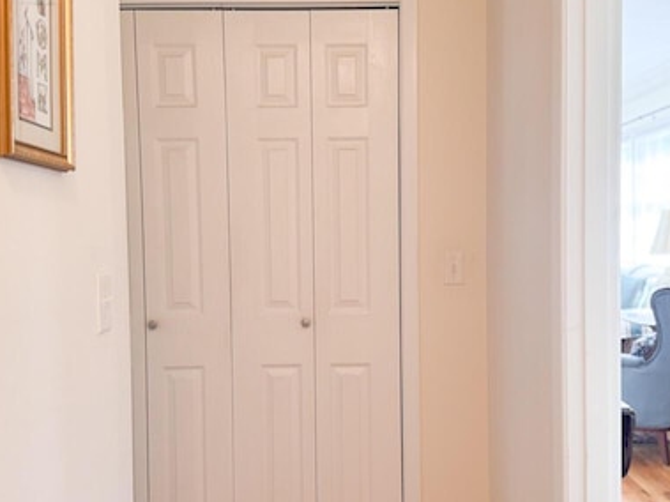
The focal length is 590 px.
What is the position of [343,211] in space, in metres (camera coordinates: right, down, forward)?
(0.03, -0.15, 2.22)

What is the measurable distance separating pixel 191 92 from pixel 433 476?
1.69 m

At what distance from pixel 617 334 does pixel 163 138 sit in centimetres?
164

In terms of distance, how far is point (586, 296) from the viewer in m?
1.38

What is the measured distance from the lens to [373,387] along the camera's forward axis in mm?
2231

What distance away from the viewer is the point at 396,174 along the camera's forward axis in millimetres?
2213

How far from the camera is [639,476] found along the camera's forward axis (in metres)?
3.31

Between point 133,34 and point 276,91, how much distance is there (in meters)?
0.57

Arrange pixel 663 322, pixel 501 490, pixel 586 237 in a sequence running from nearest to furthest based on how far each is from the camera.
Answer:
pixel 586 237 → pixel 501 490 → pixel 663 322

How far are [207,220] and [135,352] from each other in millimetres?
567

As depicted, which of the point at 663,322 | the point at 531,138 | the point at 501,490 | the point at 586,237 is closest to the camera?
the point at 586,237

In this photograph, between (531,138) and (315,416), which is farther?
(315,416)

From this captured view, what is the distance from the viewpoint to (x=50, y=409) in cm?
102

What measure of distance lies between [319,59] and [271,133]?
33cm

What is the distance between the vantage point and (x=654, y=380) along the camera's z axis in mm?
3343

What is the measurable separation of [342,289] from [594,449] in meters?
1.07

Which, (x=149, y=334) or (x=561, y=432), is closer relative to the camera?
(x=561, y=432)

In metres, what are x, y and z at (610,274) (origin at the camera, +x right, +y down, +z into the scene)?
(0.64, 0.06, 1.39)

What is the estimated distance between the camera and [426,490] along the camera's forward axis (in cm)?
220

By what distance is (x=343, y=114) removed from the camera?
221 centimetres

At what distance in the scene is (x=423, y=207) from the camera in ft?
7.21

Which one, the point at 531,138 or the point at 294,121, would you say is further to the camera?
the point at 294,121

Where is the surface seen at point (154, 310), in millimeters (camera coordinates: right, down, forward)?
(-678, 223, 2198)
